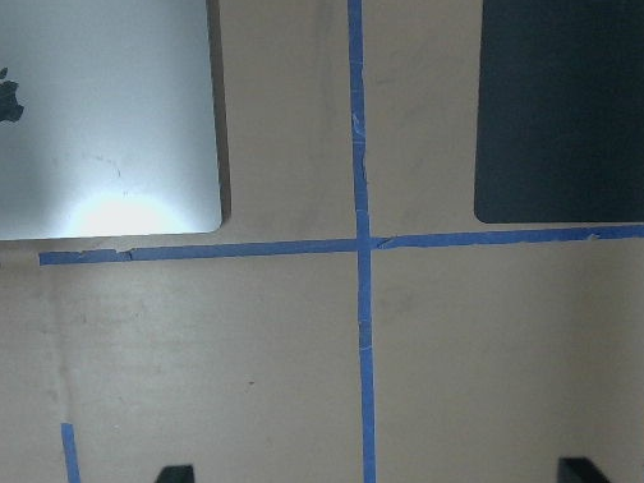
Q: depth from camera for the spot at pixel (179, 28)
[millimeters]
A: 425 millimeters
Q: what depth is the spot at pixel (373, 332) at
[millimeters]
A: 470 millimeters
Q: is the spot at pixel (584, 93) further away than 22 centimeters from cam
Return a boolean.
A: true
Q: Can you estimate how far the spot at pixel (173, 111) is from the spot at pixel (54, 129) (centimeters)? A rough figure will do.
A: 9 centimeters
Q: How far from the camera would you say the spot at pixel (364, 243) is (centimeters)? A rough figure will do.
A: 46 centimeters
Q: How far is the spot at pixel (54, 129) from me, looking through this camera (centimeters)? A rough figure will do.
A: 44 centimeters
